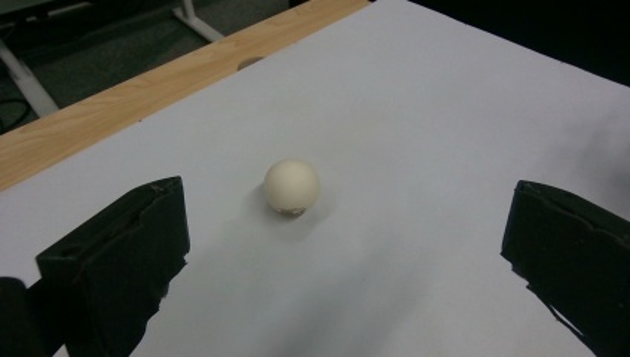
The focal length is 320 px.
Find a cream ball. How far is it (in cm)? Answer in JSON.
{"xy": [291, 185], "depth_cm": 21.7}
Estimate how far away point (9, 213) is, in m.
0.232
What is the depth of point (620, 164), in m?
0.288
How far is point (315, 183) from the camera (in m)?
0.226
